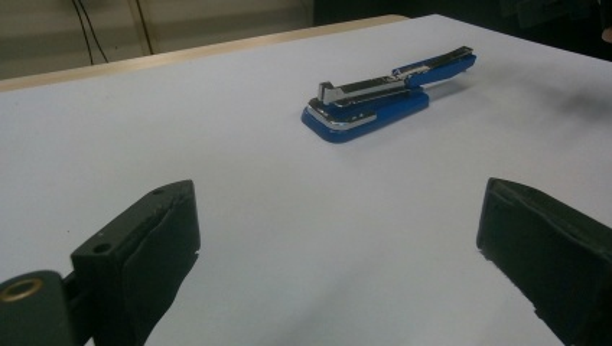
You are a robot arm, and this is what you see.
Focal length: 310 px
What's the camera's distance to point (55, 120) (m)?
about 0.276 metres
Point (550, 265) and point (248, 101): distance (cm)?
about 28.9 centimetres
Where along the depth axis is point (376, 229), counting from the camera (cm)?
about 19.8 centimetres
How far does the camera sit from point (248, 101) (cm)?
about 31.9 centimetres
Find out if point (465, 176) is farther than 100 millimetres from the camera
yes
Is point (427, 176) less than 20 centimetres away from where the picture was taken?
no
